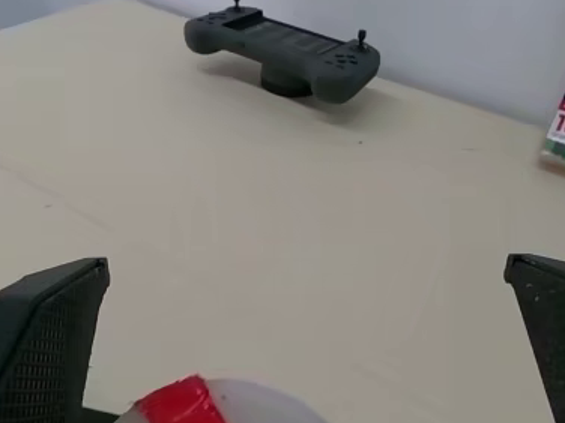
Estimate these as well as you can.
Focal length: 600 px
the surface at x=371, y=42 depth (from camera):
685mm
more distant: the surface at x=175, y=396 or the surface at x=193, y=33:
the surface at x=193, y=33
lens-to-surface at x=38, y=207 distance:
426mm
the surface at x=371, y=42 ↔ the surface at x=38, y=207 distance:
427mm
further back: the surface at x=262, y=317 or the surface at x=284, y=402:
the surface at x=262, y=317
